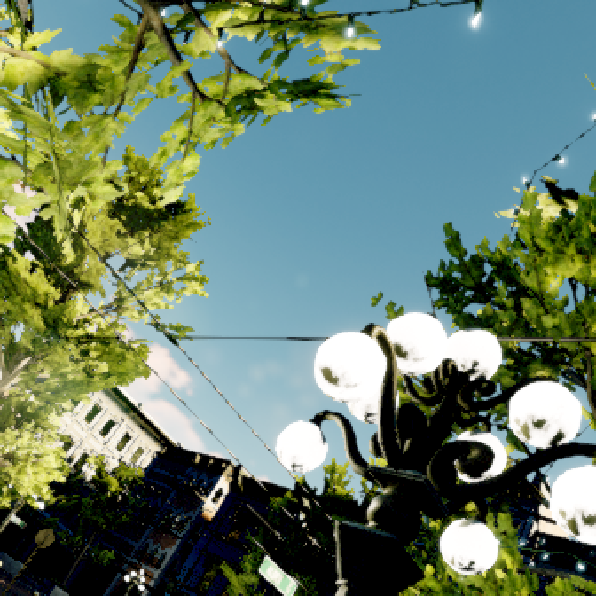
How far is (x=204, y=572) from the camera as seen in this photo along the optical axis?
2814cm

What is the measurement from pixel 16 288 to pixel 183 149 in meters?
9.77

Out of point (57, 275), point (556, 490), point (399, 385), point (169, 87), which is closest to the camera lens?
point (556, 490)

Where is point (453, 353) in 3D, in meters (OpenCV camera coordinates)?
(0.67, 0.26, 2.59)

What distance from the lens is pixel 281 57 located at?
2443 mm

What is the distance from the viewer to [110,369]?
1301 centimetres

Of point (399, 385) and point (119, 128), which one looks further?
point (399, 385)

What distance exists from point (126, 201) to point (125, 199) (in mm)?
971

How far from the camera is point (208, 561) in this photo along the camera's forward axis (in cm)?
2836

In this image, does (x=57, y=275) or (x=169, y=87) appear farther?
(x=57, y=275)

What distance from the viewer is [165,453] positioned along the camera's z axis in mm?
37958

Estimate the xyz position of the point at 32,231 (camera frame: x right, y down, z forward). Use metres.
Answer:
(-5.70, -1.40, 11.82)

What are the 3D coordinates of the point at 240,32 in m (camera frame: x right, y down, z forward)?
(-0.21, -0.86, 2.01)

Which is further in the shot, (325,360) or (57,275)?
(57,275)

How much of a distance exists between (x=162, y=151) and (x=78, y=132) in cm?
48

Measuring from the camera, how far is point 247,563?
20199 millimetres

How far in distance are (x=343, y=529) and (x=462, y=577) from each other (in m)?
2.76

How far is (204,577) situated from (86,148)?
3029 cm

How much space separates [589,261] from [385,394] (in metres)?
2.88

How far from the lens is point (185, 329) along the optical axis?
14067 millimetres

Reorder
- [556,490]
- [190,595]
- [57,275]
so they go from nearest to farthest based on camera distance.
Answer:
[556,490] < [57,275] < [190,595]

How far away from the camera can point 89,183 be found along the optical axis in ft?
7.73

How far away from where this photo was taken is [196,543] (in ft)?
104
